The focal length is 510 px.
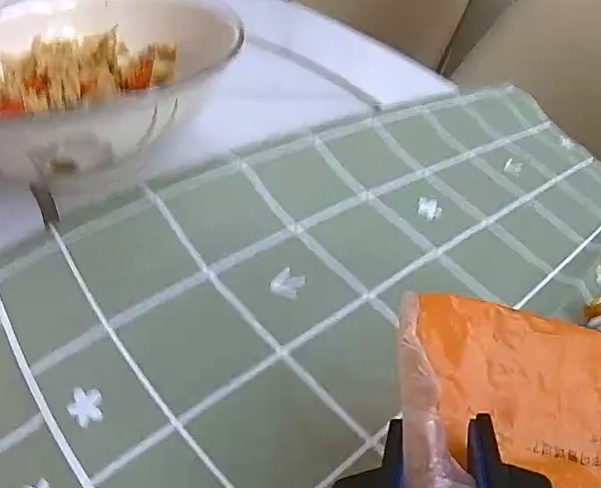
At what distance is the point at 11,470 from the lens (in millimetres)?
139

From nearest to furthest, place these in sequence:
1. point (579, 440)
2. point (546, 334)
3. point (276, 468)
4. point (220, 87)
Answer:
point (579, 440)
point (546, 334)
point (276, 468)
point (220, 87)

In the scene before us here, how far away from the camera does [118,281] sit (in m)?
0.20

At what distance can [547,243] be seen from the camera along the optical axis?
0.884 feet

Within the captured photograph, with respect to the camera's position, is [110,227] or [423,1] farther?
[423,1]

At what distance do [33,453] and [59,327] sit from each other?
0.05 metres

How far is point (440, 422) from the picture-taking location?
0.11m

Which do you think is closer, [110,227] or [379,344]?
[379,344]

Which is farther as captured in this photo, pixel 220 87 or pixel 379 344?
pixel 220 87

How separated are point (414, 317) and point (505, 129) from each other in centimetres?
28.0

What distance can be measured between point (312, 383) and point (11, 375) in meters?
0.12

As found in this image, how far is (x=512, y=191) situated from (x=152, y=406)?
0.25 meters

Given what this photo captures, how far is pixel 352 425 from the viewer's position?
171 millimetres

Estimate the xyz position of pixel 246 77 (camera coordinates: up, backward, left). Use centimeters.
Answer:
(12.0, -35.5, 4.3)

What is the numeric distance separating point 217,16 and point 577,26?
66.6 centimetres

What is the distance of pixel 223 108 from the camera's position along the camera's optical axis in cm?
31.5

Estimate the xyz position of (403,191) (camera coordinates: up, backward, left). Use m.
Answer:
(0.030, -0.277, -0.056)

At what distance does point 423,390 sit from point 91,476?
11.1 cm

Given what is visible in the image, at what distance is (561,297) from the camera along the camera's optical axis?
9.30 inches

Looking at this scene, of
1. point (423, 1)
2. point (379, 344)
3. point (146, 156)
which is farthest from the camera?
point (423, 1)

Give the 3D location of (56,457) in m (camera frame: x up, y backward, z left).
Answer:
(-0.065, -0.146, 0.086)

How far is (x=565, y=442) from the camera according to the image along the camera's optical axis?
0.11 m

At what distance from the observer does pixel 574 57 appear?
27.42 inches
